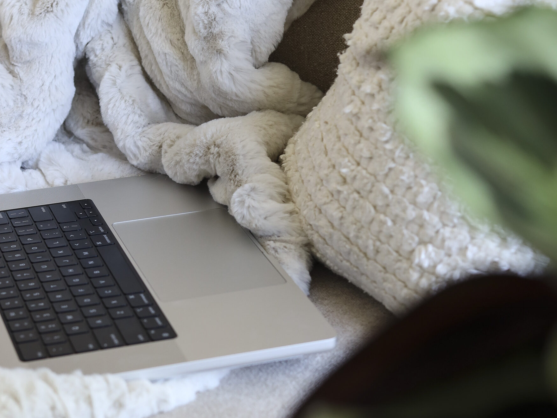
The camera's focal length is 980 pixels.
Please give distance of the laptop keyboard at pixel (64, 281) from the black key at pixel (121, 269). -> 5.1 cm.
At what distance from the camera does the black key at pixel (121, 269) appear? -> 82.6 cm.
